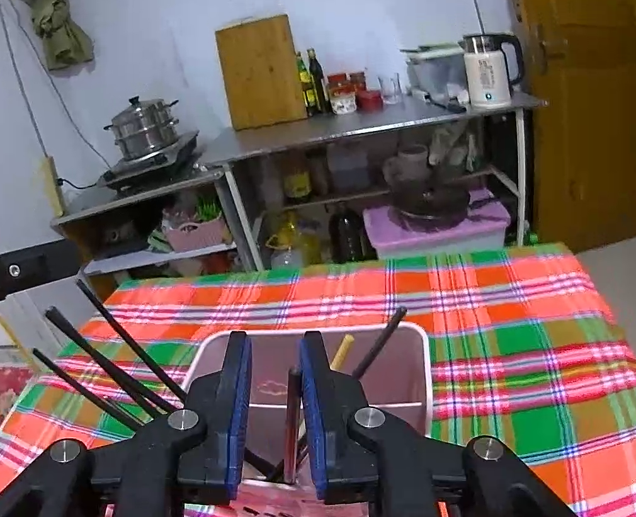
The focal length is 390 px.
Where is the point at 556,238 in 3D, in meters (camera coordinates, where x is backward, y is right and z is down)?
(-1.454, 1.046, -0.078)

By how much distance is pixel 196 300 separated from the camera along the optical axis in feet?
1.867

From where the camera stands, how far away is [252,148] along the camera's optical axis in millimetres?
1222

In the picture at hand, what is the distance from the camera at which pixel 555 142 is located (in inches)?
48.81

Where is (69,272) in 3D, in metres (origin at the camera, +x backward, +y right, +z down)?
(-0.161, -0.120, 0.008)

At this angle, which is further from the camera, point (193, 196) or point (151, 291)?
point (193, 196)

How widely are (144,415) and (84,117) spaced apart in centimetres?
168.4

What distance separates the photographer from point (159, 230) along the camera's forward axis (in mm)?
1375

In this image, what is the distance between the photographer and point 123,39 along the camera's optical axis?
1.352 m

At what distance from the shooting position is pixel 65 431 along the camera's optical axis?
1.168 ft

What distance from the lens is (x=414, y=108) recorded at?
50.45 inches

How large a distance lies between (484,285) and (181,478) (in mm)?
468

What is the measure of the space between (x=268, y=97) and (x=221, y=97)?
224 mm

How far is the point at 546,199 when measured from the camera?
1.361 m

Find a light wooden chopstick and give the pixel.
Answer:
(342, 349)

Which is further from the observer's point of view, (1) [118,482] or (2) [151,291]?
(2) [151,291]

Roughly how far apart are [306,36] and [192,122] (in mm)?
629

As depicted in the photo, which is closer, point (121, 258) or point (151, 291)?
point (151, 291)
